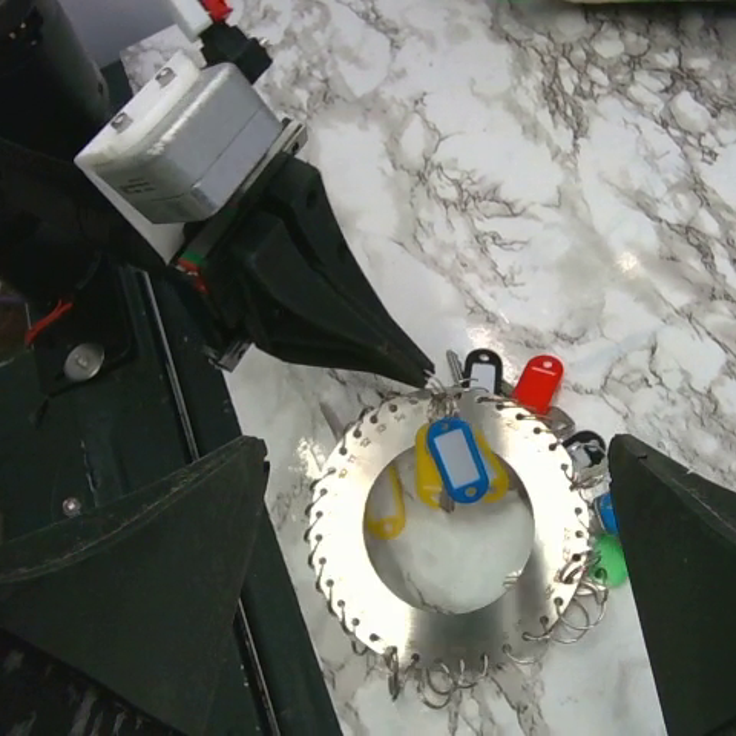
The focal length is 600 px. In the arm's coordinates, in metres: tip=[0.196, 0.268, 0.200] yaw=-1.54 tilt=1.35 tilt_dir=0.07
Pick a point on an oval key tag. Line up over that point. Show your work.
Oval key tag: pixel (451, 443)
Going straight down, the gripper lands at: (506, 569)
Error right in the image ≈ -0.020 m
Error up in the image ≈ 0.053 m
Image right, in the arm's axes = (cos(yaw), sin(yaw)) = (cos(-1.54), sin(-1.54)) = (0.031, -1.000)
Image up, in the arm's axes = (-sin(yaw), cos(yaw)) = (1.000, 0.031)
Move = error right · image right + error up · image up = -0.020 · (0.031, -1.000) + 0.053 · (1.000, 0.031) = (0.052, 0.022) m
Target = tip + move = (0.196, 0.268) + (0.052, 0.022) = (0.248, 0.290) m
Length of the move = √(0.052² + 0.022²) = 0.056 m
Lined up before the move (within 0.02 m)? 0.056 ≥ 0.02, so no
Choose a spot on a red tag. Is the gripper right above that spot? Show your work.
Red tag: pixel (540, 379)
Going straight down, the gripper lands at: (506, 569)
Error right in the image ≈ 0.025 m
Error up in the image ≈ 0.097 m
Image right, in the arm's axes = (cos(yaw), sin(yaw)) = (cos(-1.54), sin(-1.54)) = (0.031, -1.000)
Image up, in the arm's axes = (-sin(yaw), cos(yaw)) = (1.000, 0.031)
Move = error right · image right + error up · image up = 0.025 · (0.031, -1.000) + 0.097 · (1.000, 0.031) = (0.098, -0.022) m
Target = tip + move = (0.196, 0.268) + (0.098, -0.022) = (0.294, 0.246) m
Length of the move = √(0.098² + (-0.022)²) = 0.100 m
Lined up (within 0.02 m)? 0.100 ≥ 0.02, so no
